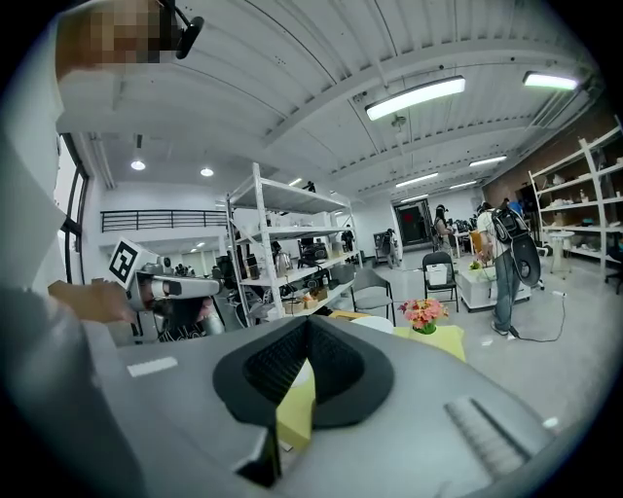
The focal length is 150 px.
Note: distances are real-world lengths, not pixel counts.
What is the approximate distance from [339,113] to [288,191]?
1.388 m

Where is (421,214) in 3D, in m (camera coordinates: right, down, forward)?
(3.742, -1.001, 4.120)

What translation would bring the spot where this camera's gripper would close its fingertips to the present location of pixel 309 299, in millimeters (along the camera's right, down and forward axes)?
(13, 486, 1305)

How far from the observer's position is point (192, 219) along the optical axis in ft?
18.592

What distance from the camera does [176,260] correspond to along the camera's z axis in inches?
222.49

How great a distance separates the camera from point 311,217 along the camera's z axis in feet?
6.449

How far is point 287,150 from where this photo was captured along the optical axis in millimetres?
2263

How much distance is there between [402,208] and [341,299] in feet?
13.235

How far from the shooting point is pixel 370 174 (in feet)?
12.016

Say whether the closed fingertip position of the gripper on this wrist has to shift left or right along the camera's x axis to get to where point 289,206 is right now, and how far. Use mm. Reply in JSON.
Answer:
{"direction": "left", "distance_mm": 261}

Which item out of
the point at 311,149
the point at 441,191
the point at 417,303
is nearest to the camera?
the point at 417,303

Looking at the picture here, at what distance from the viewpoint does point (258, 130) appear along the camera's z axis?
168.8cm

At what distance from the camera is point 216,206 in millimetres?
6553

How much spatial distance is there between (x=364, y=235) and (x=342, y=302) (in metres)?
3.595

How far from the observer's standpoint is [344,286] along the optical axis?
2003mm

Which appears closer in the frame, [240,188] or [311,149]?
[240,188]

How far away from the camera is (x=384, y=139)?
7.246 feet

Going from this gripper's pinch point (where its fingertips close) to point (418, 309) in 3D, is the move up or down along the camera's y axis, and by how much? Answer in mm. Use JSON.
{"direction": "down", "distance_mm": 213}

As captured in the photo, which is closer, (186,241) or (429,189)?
(429,189)

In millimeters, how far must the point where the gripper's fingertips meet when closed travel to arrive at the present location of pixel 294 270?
1385

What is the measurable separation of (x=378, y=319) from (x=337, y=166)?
11.197 feet

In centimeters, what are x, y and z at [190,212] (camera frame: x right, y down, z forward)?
(-536.7, -147.0, 559.6)

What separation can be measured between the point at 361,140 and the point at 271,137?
1.582 metres

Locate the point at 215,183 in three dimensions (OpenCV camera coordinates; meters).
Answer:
(-4.501, -2.989, 6.189)

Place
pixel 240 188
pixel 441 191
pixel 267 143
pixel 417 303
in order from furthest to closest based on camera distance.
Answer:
pixel 441 191 > pixel 267 143 > pixel 240 188 > pixel 417 303

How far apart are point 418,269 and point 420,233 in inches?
52.67

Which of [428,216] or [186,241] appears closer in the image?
[428,216]
